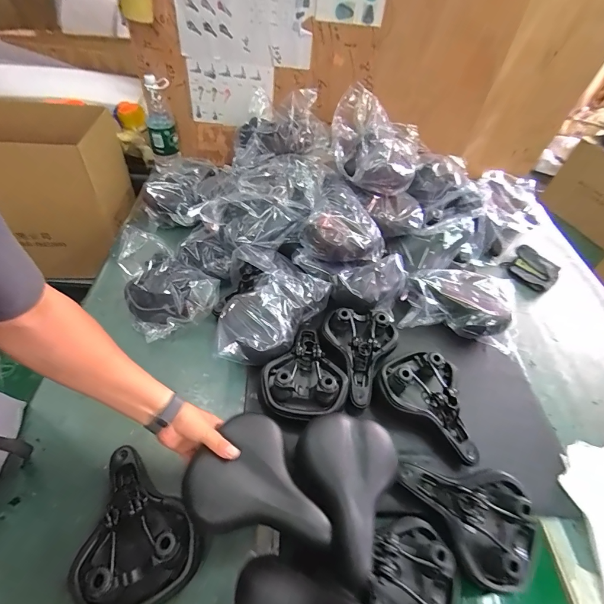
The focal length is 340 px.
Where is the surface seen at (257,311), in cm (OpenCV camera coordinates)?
(-10.1, 2.1, 78.4)

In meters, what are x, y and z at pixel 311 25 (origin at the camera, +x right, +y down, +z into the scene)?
(0.029, -0.830, 1.024)

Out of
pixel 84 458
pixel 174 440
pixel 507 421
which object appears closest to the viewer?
pixel 174 440

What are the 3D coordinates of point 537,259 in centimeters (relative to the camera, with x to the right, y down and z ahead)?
(76.5, -13.8, 110.8)

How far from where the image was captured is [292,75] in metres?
1.100

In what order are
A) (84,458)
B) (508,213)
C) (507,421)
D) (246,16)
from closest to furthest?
(84,458)
(507,421)
(246,16)
(508,213)

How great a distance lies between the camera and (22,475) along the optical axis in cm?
62.6

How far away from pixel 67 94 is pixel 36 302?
132.6 cm

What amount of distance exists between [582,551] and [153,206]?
4.273 ft

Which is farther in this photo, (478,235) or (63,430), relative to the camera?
(478,235)

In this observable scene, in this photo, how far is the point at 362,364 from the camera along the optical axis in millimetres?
775

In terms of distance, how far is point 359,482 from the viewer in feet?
1.837

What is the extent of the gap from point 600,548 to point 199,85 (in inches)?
61.17

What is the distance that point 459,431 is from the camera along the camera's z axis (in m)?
0.697

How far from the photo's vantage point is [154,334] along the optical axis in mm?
840

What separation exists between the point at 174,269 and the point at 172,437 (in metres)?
0.456

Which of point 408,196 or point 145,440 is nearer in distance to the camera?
point 145,440

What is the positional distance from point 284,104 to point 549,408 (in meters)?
1.174

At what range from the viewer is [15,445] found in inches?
21.00

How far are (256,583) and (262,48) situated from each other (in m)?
1.313

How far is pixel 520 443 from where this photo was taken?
74.0cm

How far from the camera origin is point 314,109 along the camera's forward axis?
1.158 m
